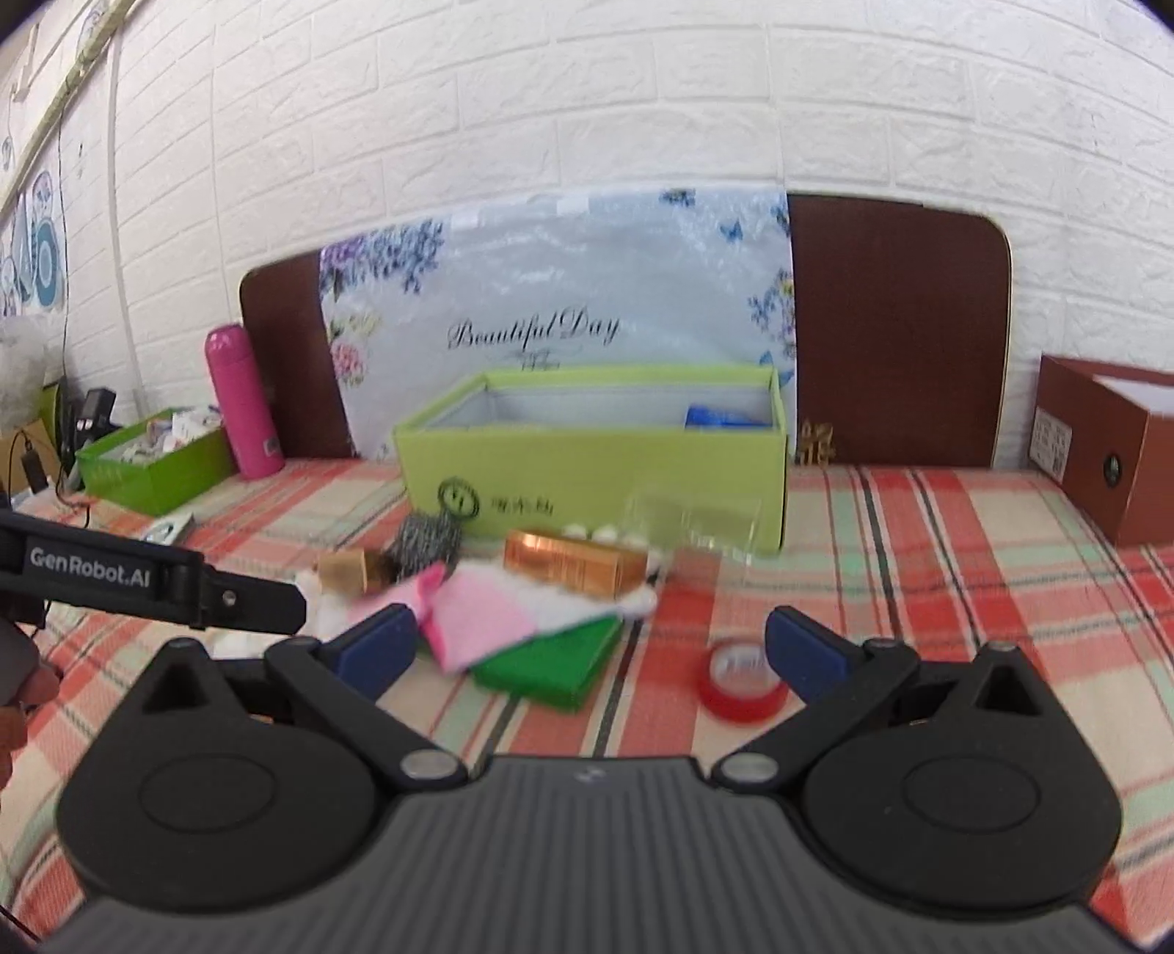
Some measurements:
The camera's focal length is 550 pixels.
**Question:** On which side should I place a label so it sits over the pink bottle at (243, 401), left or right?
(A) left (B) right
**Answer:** (A)

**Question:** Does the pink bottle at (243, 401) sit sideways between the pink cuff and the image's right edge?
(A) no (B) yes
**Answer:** (A)

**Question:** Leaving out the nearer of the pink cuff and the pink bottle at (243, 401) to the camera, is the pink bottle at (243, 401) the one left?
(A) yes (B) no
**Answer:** (A)

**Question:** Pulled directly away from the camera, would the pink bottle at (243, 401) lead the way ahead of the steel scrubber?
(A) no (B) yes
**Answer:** (B)

